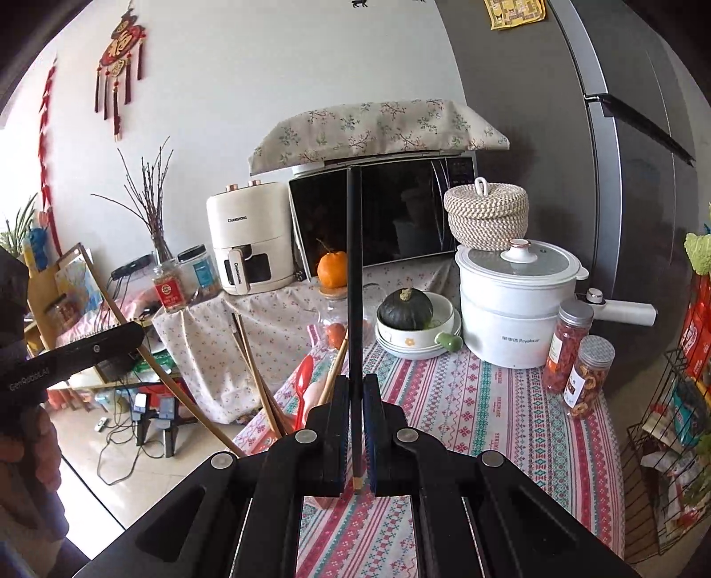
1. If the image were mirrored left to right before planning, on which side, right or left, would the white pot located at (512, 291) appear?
Left.
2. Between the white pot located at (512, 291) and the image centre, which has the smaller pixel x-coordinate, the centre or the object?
The centre.
